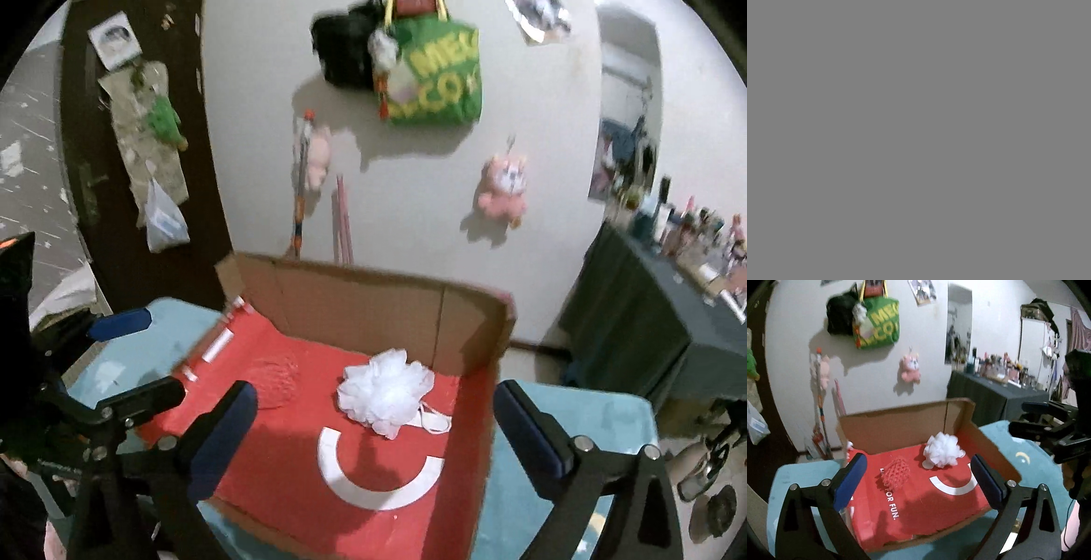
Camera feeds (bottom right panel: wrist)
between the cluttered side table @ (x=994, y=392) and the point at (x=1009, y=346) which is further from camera The point at (x=1009, y=346) is further away.
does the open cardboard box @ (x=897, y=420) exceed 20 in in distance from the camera no
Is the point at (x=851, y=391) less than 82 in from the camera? yes
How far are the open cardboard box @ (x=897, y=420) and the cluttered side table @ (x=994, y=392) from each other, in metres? Estimated: 0.746 m.
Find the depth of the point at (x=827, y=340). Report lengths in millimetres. Close to 707 mm.
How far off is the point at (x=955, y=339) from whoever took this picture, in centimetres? 105.4 cm.
